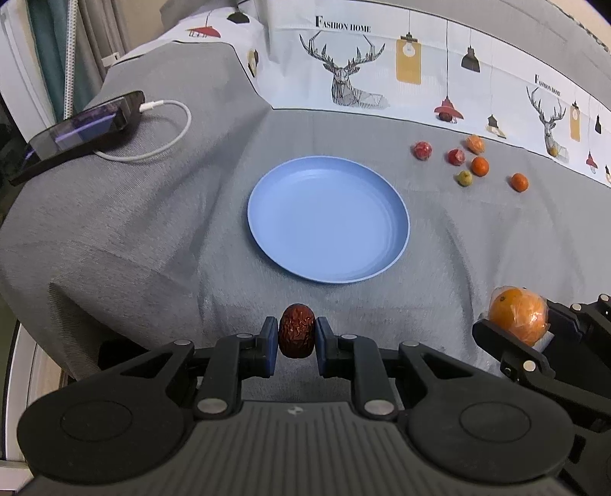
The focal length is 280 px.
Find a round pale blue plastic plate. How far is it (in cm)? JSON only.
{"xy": [328, 219], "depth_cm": 35.8}
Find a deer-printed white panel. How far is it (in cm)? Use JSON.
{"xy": [343, 73], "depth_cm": 52.9}
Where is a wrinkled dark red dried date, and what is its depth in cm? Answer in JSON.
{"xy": [296, 330], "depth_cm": 13.1}
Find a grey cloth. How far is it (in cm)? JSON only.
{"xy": [114, 237], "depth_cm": 16.5}
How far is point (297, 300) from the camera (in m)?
0.298
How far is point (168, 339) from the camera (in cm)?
19.7
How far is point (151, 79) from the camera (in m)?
0.258
